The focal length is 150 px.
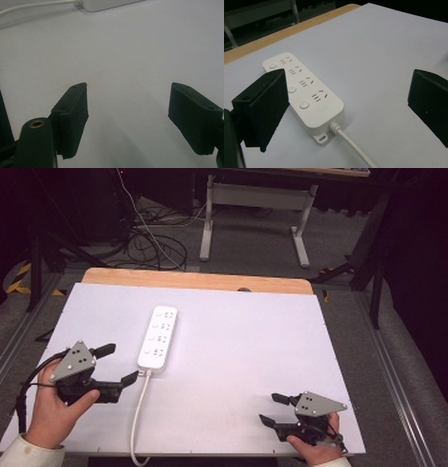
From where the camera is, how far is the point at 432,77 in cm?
8.6

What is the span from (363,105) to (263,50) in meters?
0.308

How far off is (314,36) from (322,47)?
66 millimetres

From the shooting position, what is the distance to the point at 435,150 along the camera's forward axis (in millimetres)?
212

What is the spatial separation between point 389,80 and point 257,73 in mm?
288

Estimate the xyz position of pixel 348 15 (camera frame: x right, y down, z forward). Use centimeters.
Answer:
(4.6, -26.0, 57.1)

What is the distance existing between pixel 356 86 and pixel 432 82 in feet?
0.740

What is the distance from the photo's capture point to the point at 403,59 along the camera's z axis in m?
0.364

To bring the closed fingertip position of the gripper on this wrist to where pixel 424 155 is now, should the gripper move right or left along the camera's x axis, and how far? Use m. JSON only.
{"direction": "right", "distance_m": 0.112}

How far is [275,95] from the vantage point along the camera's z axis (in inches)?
3.33

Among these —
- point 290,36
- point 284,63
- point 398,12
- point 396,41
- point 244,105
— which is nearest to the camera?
point 244,105

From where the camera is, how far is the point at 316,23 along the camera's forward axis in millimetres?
554

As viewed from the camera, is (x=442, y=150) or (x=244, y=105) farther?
(x=442, y=150)

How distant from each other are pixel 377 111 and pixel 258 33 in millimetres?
2003

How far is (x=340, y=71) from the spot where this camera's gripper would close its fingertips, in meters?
0.232

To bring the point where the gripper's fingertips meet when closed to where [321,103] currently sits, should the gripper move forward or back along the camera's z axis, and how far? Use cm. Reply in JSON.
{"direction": "forward", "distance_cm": 12.7}

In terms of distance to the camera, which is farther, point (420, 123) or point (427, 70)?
point (427, 70)

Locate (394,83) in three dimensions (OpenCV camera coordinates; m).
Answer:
(0.119, -0.001, 0.309)

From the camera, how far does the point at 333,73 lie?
1.105 feet

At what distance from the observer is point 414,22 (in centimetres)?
50.7

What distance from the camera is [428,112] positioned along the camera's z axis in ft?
0.281

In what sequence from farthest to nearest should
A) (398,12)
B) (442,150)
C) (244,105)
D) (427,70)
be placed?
1. (398,12)
2. (427,70)
3. (442,150)
4. (244,105)

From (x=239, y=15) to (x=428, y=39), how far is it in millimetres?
1621

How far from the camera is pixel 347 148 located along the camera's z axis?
0.723 ft

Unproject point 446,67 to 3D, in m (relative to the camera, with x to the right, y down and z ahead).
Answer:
(0.251, -0.037, 0.338)

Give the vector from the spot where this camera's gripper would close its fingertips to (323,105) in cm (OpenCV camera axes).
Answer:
(-3.1, 3.1, 12.4)

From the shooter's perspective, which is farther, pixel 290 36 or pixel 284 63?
pixel 290 36
